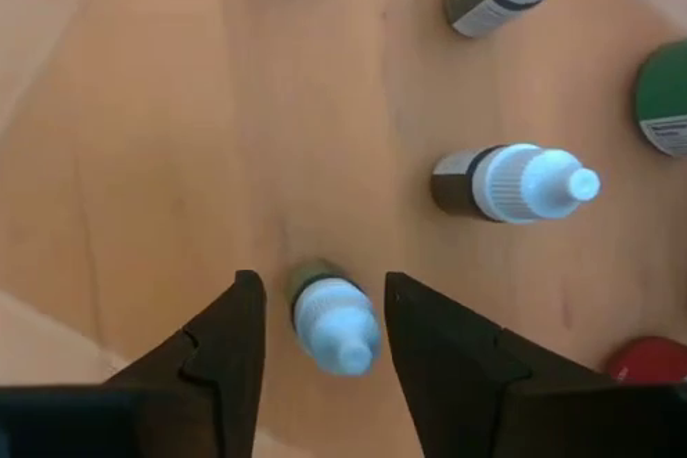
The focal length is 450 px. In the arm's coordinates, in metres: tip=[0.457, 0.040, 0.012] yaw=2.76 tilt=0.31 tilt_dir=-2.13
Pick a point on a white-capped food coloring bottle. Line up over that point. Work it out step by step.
White-capped food coloring bottle: at (333, 325)
Going straight down, the gripper lands at: (325, 287)
Error right in the image ≈ -0.002 m
Error up in the image ≈ -0.004 m
Image right, in the arm's axes = (cos(yaw), sin(yaw)) = (cos(2.76), sin(2.76)) = (-0.928, 0.372)
Image up, in the arm's axes = (-sin(yaw), cos(yaw)) = (-0.372, -0.928)
Move = error right · image right + error up · image up = -0.002 · (-0.928, 0.372) + (-0.004) · (-0.372, -0.928) = (0.003, 0.003) m
Target = tip + move = (0.457, 0.040) + (0.003, 0.003) = (0.460, 0.043) m
Length of the move = √(0.003² + 0.003²) = 0.004 m
Already lined up (within 0.02 m)? 0.004 < 0.02, so yes
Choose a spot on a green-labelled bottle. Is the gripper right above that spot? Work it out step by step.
Green-labelled bottle: at (684, 92)
Going straight down, the gripper lands at: (325, 287)
Error right in the image ≈ 0.101 m
Error up in the image ≈ 0.050 m
Image right, in the arm's axes = (cos(yaw), sin(yaw)) = (cos(2.76), sin(2.76)) = (-0.928, 0.372)
Image up, in the arm's axes = (-sin(yaw), cos(yaw)) = (-0.372, -0.928)
Move = error right · image right + error up · image up = 0.101 · (-0.928, 0.372) + 0.050 · (-0.372, -0.928) = (-0.112, -0.009) m
Target = tip + move = (0.457, 0.040) + (-0.112, -0.009) = (0.345, 0.031) m
Length of the move = √((-0.112)² + (-0.009)²) = 0.112 m
Lined up (within 0.02 m)? 0.112 ≥ 0.02, so no
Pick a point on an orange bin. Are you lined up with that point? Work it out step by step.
Orange bin: at (115, 168)
Going straight down, the gripper lands at: (325, 287)
Error right in the image ≈ -0.055 m
Error up in the image ≈ 0.030 m
Image right, in the arm's axes = (cos(yaw), sin(yaw)) = (cos(2.76), sin(2.76)) = (-0.928, 0.372)
Image up, in the arm's axes = (-sin(yaw), cos(yaw)) = (-0.372, -0.928)
Move = error right · image right + error up · image up = -0.055 · (-0.928, 0.372) + 0.030 · (-0.372, -0.928) = (0.040, -0.048) m
Target = tip + move = (0.457, 0.040) + (0.040, -0.048) = (0.497, -0.008) m
Length of the move = √(0.040² + (-0.048)²) = 0.062 m
Lined up (within 0.02 m)? 0.062 ≥ 0.02, so no
